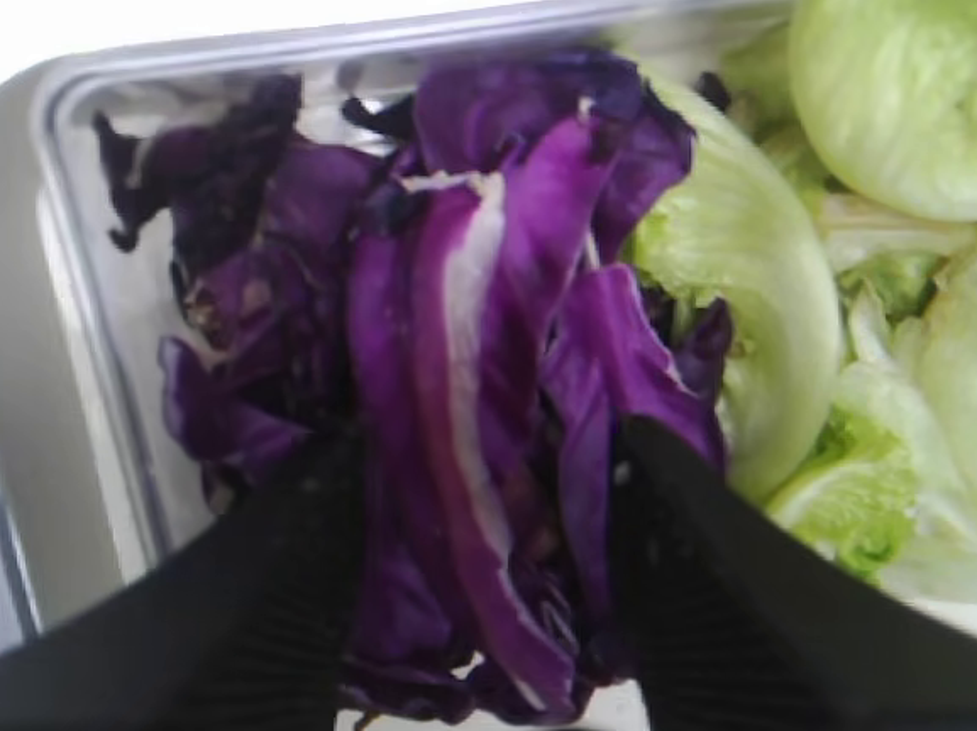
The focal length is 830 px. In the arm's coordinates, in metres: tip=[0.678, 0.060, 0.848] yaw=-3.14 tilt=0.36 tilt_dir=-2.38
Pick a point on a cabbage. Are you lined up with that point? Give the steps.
Cabbage: pixel (481, 378)
Where the gripper would land: (468, 450)
Offset right in the picture ≈ 0.003 m
Offset up in the picture ≈ 0.011 m
Picture right, in the arm's axes = (cos(yaw), sin(yaw)) = (cos(-3.14), sin(-3.14)) = (-1.000, -0.002)
Picture up, in the arm's axes = (-sin(yaw), cos(yaw)) = (0.002, -1.000)
Move = offset right × picture right + offset up × picture up = 0.003 × (-1.000, -0.002) + 0.011 × (0.002, -1.000) = (-0.003, -0.011) m
Goal = tip + move = (0.678, 0.060) + (-0.003, -0.011) = (0.675, 0.049) m
Length of the move = √((-0.003)² + (-0.011)²) = 0.011 m
Lined up (within 0.02 m)? 0.011 < 0.02, so yes
